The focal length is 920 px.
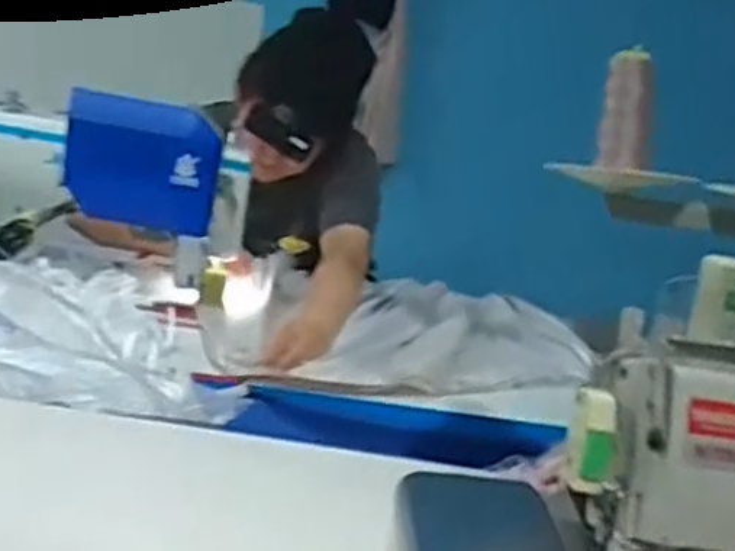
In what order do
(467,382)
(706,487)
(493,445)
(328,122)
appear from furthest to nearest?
(328,122), (467,382), (493,445), (706,487)

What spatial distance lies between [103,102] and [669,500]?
92.3 centimetres

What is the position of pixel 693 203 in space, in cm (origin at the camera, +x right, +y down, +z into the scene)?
(26.6, -5.9, 74.2)

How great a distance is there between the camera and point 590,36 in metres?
2.146

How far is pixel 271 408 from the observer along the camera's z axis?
1.111 meters

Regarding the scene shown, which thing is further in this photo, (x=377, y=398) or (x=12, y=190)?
(x=12, y=190)

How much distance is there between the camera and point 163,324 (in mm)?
1171

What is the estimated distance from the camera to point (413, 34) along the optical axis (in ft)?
9.270

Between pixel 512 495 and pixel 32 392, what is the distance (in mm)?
483

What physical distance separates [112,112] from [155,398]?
40.4cm

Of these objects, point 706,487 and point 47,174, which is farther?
point 47,174

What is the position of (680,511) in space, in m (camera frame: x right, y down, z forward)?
(0.148, 0.111, 0.430)

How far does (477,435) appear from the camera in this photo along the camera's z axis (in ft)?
3.693

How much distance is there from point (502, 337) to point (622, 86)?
29.88 inches

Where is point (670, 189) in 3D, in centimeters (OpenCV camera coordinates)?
(24.8, -7.1, 74.4)

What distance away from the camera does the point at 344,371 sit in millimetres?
1134

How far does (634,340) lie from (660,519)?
0.105 metres

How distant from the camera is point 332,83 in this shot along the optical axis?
1448mm

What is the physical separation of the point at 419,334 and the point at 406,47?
5.720 feet

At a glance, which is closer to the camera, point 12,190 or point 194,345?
point 194,345

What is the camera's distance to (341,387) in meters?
1.126

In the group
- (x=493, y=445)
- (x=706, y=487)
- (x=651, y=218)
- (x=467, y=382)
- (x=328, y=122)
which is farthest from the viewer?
(x=328, y=122)

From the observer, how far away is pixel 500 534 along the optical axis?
1.890 ft
